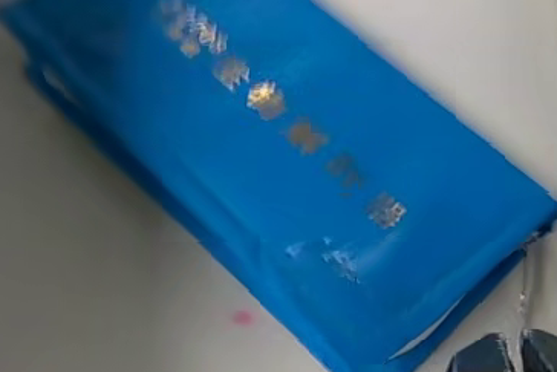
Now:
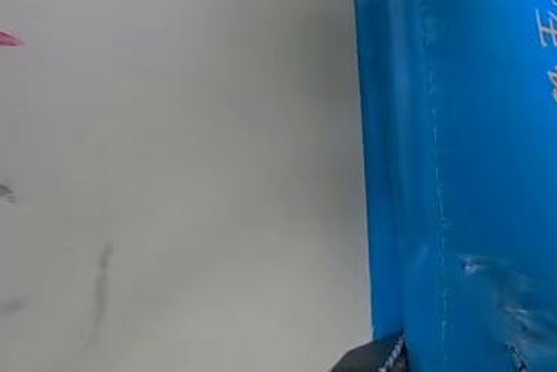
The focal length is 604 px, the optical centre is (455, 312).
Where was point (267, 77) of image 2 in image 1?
[17, 160]
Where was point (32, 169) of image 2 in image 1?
out of view
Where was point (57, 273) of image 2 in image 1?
out of view
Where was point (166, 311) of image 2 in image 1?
out of view
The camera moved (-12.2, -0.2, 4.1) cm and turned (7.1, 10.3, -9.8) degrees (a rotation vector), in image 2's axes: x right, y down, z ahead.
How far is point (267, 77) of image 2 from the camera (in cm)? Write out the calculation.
Match in image 1: (17, 160)
Lens distortion: too large to triangulate
Estimated depth: about 12.6 cm
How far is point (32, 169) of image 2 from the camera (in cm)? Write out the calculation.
Match in image 1: out of view, so can't triangulate
Estimated depth: about 10.2 cm
